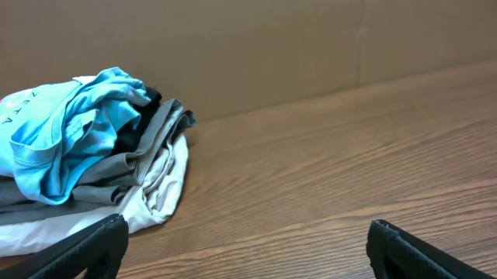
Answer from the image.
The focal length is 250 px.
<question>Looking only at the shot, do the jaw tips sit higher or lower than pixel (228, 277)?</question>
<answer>higher</answer>
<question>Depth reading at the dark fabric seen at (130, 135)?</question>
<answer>14.2 inches</answer>
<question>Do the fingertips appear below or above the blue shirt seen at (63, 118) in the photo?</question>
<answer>below</answer>
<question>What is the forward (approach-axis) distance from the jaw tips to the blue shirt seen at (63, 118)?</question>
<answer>7.7 inches</answer>
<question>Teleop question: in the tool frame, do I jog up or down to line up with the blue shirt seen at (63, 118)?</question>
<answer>down</answer>
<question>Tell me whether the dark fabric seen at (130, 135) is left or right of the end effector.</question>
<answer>left</answer>
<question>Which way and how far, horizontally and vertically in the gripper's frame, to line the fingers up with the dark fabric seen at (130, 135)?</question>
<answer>6.8 inches left, then 3.2 inches down</answer>
